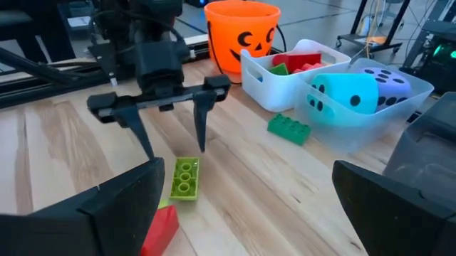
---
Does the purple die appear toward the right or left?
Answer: right
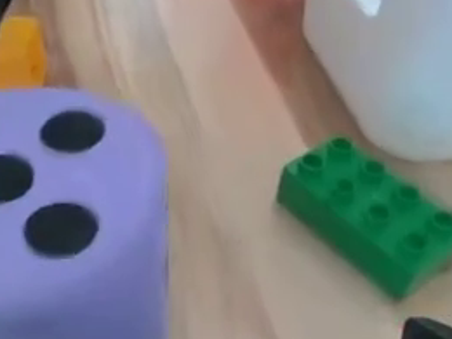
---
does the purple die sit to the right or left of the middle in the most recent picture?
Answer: left
